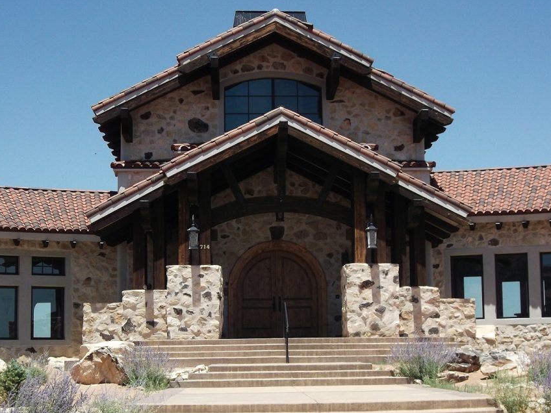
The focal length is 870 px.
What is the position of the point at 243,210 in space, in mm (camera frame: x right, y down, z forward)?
(-685, 78, 18968)

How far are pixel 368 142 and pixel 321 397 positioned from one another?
9.42 metres

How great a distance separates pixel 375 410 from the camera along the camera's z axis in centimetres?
1231

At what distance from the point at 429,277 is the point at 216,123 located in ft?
21.2

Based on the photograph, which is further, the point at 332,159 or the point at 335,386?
the point at 332,159

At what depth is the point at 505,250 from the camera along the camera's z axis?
2159 cm

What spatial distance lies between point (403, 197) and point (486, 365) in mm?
4547

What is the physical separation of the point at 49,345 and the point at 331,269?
707 cm

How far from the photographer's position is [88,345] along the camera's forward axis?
16371 mm

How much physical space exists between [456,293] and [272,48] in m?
7.62

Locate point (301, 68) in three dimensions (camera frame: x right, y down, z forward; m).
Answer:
(0.63, -3.41, 21.59)

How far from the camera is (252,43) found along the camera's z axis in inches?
836

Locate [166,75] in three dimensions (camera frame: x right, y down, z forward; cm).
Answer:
(-258, -309, 2060)

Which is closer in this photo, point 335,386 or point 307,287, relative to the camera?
point 335,386

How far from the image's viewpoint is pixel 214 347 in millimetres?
17327

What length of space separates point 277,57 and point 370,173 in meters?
4.94

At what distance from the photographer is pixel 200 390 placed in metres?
14.5

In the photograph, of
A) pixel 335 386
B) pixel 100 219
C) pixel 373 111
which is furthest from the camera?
pixel 373 111

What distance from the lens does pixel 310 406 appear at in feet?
40.2

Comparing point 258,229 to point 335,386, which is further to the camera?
point 258,229

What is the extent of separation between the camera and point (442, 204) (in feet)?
59.7

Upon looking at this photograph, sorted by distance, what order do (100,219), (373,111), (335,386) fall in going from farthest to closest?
(373,111)
(100,219)
(335,386)

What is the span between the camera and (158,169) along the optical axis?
20777mm
